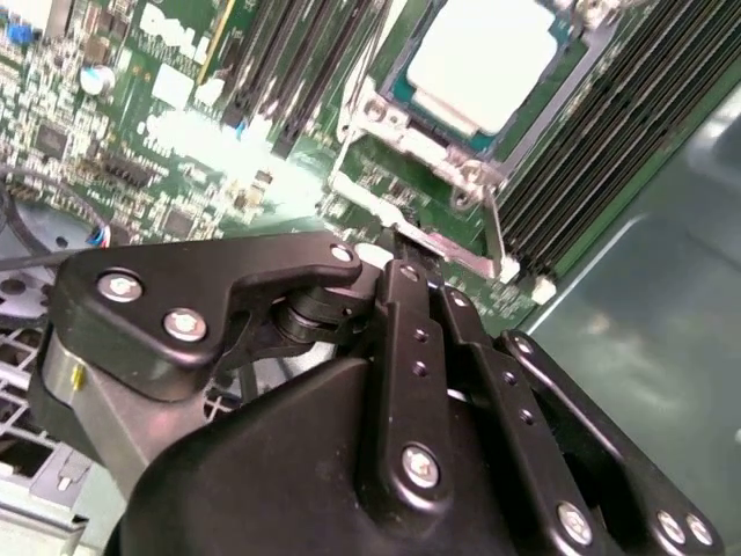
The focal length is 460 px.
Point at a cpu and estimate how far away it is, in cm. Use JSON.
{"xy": [488, 63], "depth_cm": 16.4}
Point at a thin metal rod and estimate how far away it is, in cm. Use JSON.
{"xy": [492, 231], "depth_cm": 19.1}
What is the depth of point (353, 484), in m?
0.063
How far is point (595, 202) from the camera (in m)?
0.195
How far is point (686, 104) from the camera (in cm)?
17.7
